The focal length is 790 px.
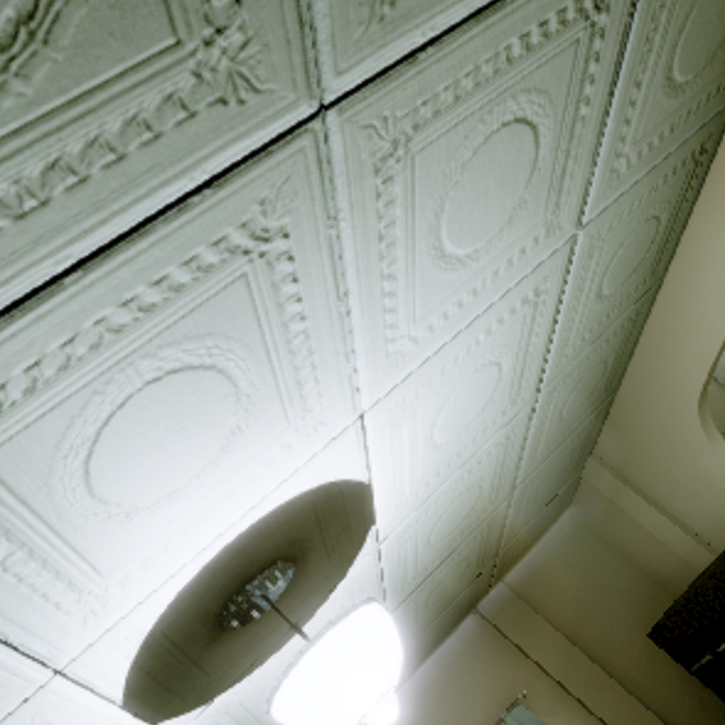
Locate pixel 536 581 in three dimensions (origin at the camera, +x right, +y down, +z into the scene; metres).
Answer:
(1.38, 1.72, 5.87)

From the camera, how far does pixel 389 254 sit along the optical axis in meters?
1.90

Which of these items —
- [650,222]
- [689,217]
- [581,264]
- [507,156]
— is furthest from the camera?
[689,217]

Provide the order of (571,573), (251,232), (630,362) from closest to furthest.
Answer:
(251,232) < (630,362) < (571,573)

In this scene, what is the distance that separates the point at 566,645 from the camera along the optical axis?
5519 mm

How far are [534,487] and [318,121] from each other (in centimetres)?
353

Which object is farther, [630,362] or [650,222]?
[630,362]

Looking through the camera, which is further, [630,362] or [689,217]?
[630,362]

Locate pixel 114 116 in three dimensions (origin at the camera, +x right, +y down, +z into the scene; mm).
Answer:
(-312, -310, 1208)

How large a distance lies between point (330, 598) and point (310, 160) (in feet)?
6.57

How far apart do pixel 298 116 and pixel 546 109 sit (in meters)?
0.83

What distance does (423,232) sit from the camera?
1.95m

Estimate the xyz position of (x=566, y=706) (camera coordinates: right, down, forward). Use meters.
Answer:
(1.49, 2.53, 5.29)

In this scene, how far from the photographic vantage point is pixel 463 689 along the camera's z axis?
214 inches

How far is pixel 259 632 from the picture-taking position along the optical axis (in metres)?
2.73

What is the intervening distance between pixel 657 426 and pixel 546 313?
2.10 meters

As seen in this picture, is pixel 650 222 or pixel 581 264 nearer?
pixel 581 264

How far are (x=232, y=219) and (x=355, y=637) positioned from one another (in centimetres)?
127

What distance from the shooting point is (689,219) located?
11.6 ft

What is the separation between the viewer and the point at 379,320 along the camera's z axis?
2.05m

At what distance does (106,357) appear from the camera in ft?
4.77

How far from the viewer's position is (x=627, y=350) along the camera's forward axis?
4220mm

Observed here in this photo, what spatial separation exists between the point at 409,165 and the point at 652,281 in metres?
2.36
